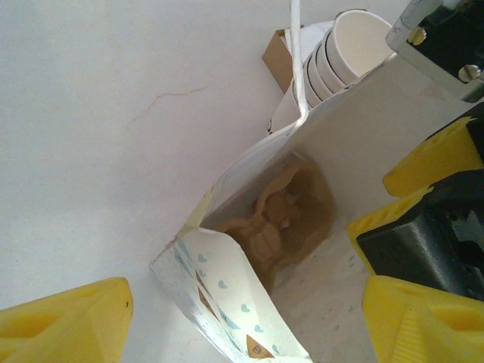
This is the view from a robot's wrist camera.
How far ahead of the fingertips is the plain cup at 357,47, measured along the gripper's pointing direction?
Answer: ~8.8 in
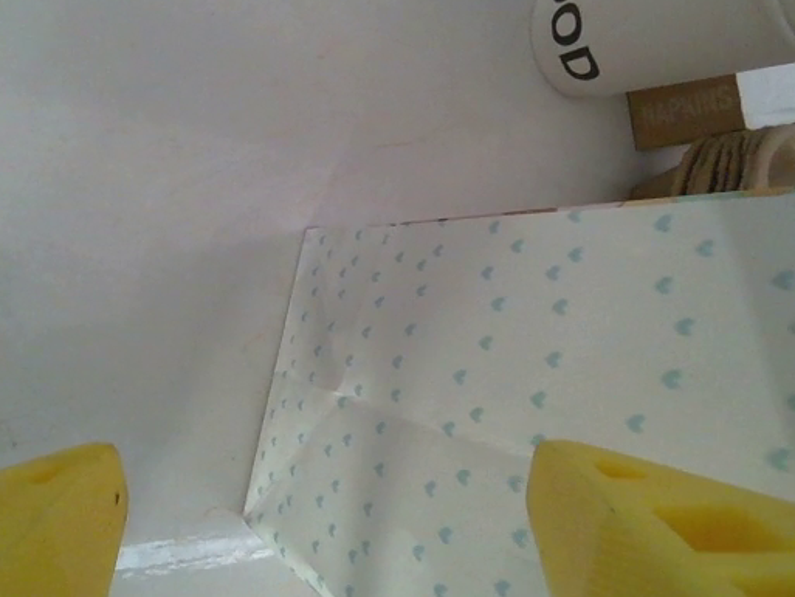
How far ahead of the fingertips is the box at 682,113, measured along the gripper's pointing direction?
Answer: ~10.1 in
